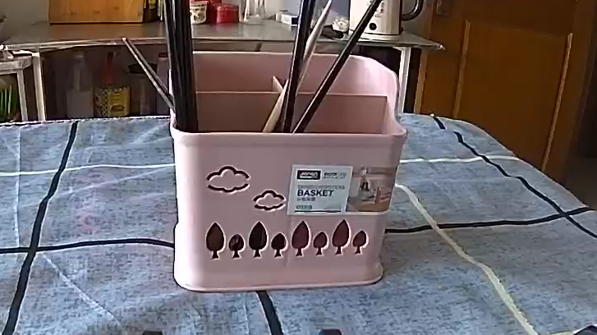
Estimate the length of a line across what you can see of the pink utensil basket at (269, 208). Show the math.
Real size: about 13.7 cm
Edge pixels: (175, 171), (396, 171)
Size in pixels = 396 - 175 = 221 px
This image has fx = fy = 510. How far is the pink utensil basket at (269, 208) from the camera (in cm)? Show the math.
Depth = focal length * real size / size in pixels = 510 * 13.7 / 221 = 31.6 cm
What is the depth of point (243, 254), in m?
0.330
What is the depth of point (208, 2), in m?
1.509
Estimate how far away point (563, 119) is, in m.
1.640
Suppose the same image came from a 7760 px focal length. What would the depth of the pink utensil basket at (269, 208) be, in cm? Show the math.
Depth = focal length * real size / size in pixels = 7760 * 13.7 / 221 = 481.0 cm
